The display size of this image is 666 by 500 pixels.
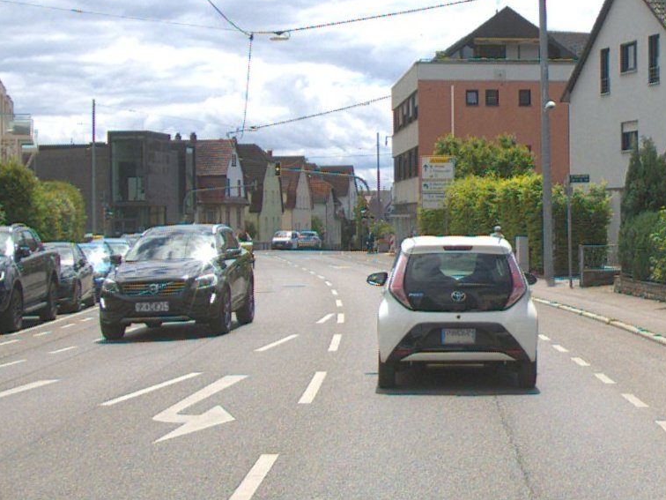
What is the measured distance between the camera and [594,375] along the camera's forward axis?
50.1 feet

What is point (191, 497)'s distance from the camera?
855 centimetres

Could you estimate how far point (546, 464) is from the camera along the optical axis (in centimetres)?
948

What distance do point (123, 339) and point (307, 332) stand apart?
2.81 m

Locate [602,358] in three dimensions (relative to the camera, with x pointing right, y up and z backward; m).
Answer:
(3.32, -1.29, -17.40)

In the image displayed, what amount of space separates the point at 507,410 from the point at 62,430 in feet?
12.1

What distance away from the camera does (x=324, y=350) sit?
1908cm

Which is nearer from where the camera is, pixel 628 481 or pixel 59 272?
pixel 628 481

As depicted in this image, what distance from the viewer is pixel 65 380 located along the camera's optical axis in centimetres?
1629

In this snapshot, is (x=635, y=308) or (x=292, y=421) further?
(x=635, y=308)

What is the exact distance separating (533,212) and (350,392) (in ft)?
106

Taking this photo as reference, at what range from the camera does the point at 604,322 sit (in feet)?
80.0

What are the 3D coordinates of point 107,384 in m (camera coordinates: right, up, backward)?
(-2.33, -1.34, -15.44)

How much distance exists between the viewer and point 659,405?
12716 mm

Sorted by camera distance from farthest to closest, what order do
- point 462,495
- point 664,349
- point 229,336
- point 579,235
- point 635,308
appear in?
point 579,235 > point 635,308 > point 229,336 > point 664,349 > point 462,495

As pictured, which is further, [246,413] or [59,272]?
[59,272]

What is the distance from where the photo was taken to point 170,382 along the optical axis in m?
15.3

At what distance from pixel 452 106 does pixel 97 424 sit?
6895cm

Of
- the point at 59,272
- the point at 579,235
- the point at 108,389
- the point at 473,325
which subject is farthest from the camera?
the point at 579,235

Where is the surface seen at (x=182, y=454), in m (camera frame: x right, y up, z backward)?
(-1.03, -1.35, -10.15)

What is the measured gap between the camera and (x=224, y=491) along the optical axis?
877 cm

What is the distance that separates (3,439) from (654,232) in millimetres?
21074

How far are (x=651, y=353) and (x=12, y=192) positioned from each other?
3319cm
